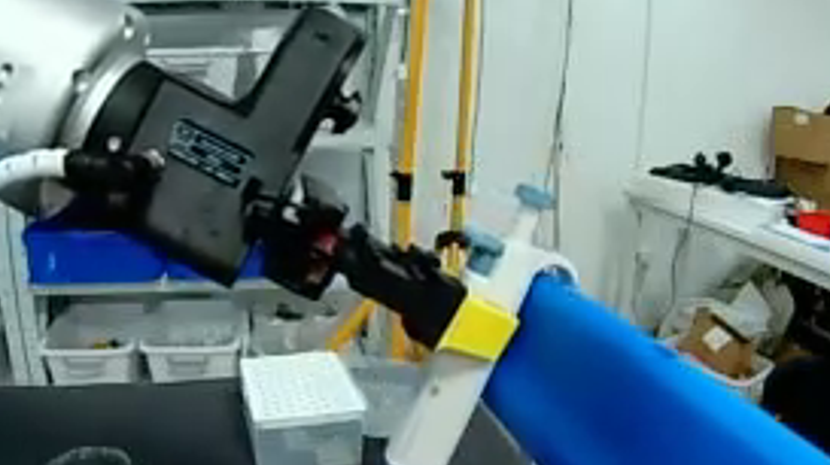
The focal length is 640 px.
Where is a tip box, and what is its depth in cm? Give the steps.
Pixel: (305, 414)
Opposite edges: (246, 419), (367, 409)
Span in the image = √((367 - 246)² + (419 - 409)²) = 121 px
Physical span ≈ 10.9 cm
Depth = focal length × physical span / span in the image = 640 × 10.9 / 121 = 57.7 cm
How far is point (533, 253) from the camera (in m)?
0.286
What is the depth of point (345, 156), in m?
2.340
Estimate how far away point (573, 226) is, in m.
2.731
